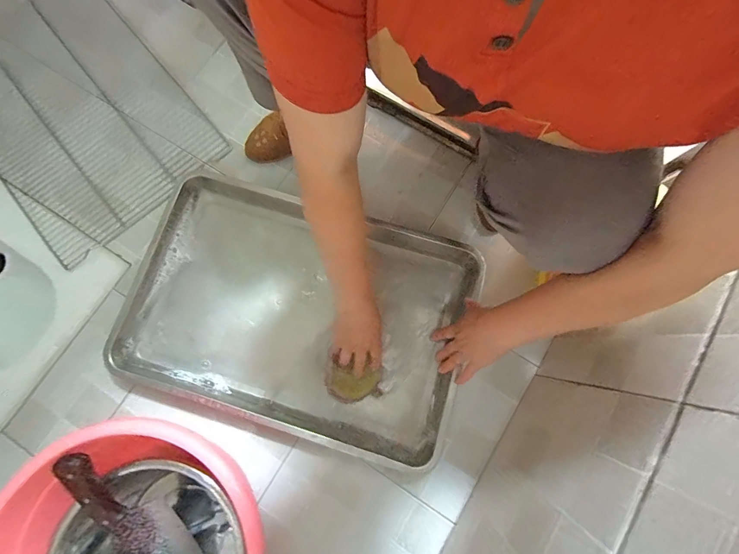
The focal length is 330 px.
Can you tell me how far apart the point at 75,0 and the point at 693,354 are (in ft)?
4.393

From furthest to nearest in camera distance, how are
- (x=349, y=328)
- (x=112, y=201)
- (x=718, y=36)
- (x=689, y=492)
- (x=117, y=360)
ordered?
(x=112, y=201) > (x=117, y=360) > (x=349, y=328) > (x=689, y=492) > (x=718, y=36)

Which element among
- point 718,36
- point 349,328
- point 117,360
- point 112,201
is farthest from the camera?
point 112,201

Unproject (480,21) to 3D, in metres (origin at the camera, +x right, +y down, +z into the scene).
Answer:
(0.069, -0.159, 0.207)

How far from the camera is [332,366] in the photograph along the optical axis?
570 mm

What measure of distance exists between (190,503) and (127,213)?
0.546 m

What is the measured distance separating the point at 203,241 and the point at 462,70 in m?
0.553

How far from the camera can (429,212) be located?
2.144ft

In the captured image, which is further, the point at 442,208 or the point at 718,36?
the point at 442,208

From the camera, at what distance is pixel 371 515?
0.562 metres

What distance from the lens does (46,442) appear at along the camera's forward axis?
60.2 centimetres

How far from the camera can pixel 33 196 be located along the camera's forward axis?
2.163ft

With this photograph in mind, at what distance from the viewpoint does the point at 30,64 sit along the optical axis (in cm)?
82.0

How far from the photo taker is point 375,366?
0.584 m

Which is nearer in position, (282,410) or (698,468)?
(698,468)

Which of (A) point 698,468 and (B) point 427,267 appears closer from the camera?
(A) point 698,468

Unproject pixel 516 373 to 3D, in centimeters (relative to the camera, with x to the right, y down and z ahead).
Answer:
(25.6, 16.7, 58.1)

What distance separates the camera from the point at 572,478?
37.5 cm

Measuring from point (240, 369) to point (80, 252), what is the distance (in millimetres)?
392

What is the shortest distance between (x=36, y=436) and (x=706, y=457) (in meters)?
0.942

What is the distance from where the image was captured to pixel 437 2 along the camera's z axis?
0.202m

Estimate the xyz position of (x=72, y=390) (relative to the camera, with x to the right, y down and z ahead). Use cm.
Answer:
(-55.4, 21.2, 62.3)

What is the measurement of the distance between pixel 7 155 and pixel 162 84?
0.336m
